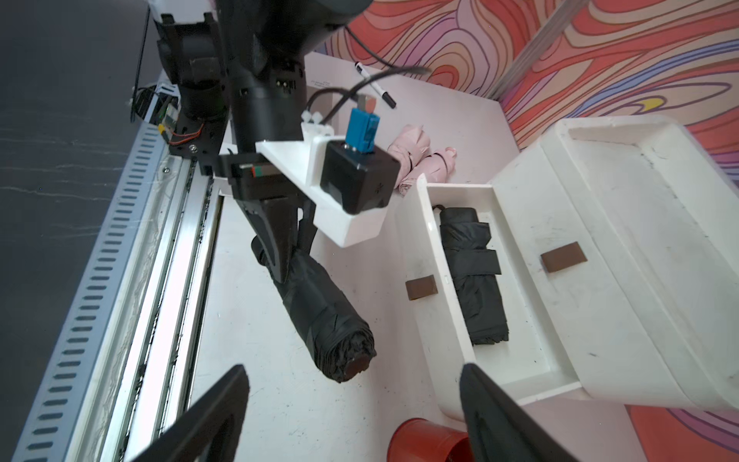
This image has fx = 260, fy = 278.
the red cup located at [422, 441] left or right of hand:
Right
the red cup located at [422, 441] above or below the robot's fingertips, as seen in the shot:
Below
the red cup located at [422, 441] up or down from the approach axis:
Down
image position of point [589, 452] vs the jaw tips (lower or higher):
Lower
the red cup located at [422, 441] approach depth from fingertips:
0.097 meters
